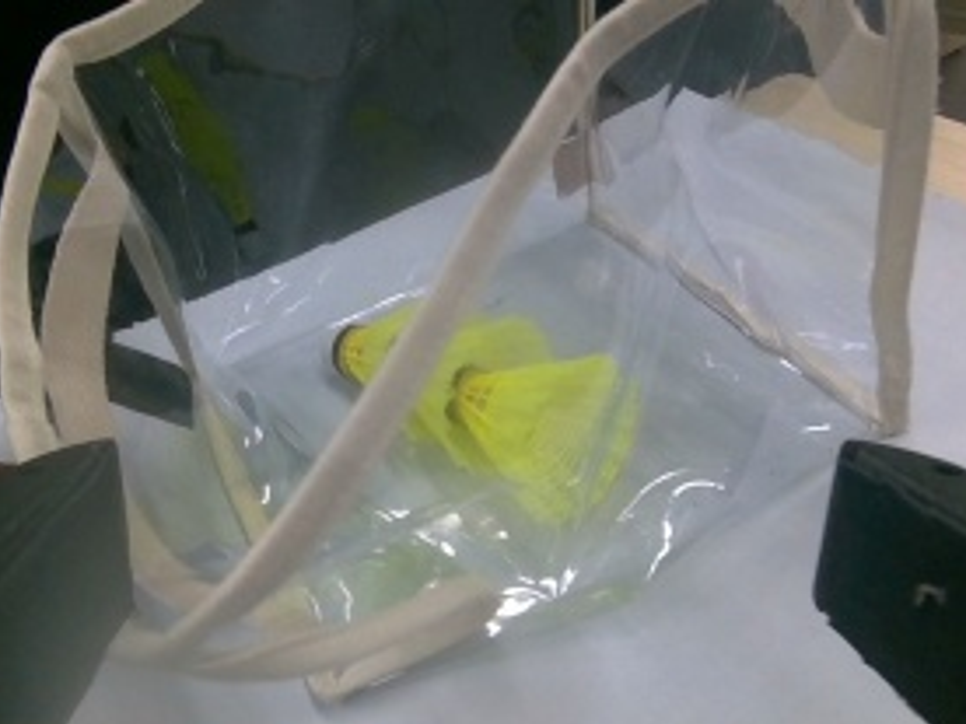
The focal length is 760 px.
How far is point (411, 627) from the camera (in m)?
0.21
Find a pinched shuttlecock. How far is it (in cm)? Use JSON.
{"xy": [547, 414], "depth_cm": 29.3}
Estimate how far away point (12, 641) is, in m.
0.07
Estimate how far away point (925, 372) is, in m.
0.31
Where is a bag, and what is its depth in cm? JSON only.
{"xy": [498, 236], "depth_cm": 15.8}
